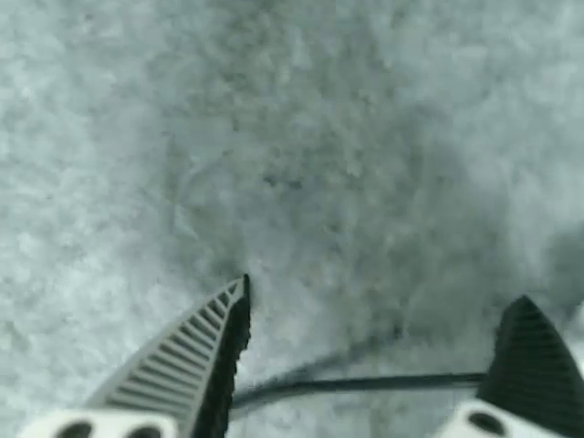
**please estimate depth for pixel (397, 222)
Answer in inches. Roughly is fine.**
4 in

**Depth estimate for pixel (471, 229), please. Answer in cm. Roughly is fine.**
11 cm

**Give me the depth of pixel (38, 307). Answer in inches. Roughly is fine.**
5 in

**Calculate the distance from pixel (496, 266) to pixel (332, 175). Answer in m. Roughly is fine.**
0.05 m

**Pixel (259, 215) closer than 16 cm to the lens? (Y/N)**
Y

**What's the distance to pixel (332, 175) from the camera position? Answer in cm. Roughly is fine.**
11 cm

